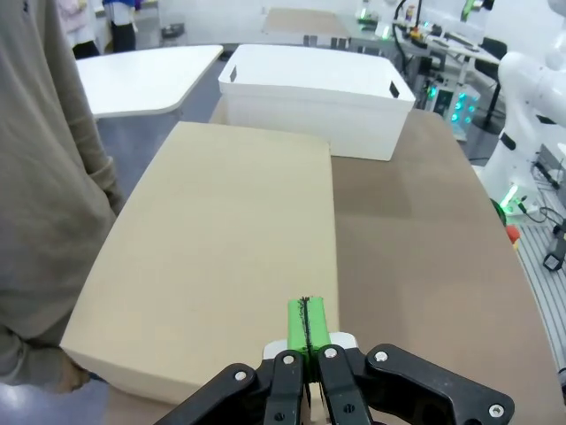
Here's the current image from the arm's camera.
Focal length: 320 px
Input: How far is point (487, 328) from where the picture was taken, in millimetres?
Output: 367mm
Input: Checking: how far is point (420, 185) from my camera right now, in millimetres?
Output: 570mm
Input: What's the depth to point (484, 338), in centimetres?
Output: 35.7cm
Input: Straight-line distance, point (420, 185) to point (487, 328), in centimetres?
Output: 29.8cm
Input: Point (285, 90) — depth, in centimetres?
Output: 50.8cm
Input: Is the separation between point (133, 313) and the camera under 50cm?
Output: Yes
